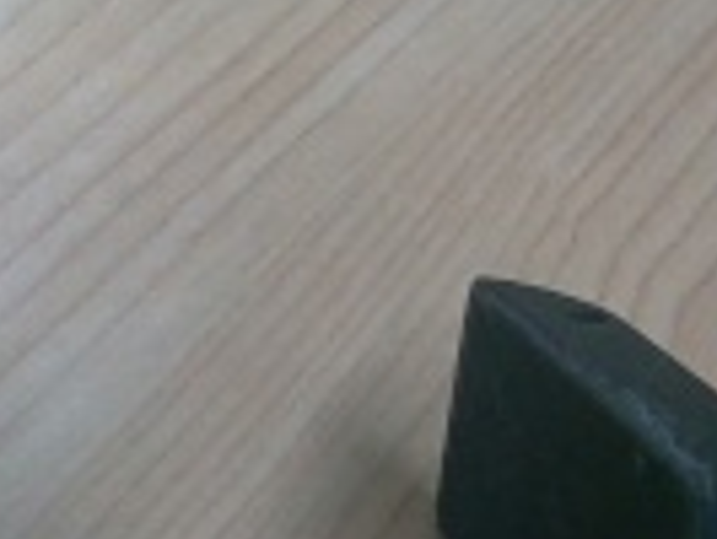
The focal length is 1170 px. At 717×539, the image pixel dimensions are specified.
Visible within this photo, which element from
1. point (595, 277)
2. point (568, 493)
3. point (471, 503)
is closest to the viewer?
point (568, 493)

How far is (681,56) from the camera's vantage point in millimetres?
150

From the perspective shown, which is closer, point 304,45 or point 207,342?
point 207,342

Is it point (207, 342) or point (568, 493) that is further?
point (207, 342)

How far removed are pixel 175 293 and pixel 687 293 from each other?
0.173 feet

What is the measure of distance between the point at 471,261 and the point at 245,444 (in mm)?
32

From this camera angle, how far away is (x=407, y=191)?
13.1 cm

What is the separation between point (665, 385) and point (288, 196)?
57 mm

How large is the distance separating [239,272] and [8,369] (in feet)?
0.086

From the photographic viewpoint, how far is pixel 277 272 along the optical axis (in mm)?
122

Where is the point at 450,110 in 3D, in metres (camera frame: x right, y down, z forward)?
(0.009, -0.018, 0.139)

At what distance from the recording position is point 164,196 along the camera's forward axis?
12.4 centimetres

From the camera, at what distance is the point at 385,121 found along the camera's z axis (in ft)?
0.446

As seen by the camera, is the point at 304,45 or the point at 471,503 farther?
the point at 304,45

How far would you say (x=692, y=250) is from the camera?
0.135 meters

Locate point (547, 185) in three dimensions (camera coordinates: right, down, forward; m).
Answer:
(0.019, -0.009, 0.136)

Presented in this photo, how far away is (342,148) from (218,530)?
0.047 metres

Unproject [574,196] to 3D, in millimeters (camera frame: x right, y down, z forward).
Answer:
(22, -8, 136)

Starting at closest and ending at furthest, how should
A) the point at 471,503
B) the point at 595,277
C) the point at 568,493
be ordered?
1. the point at 568,493
2. the point at 471,503
3. the point at 595,277

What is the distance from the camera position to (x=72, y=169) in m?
0.123

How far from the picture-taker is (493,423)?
3.53 inches

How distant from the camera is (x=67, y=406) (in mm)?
109
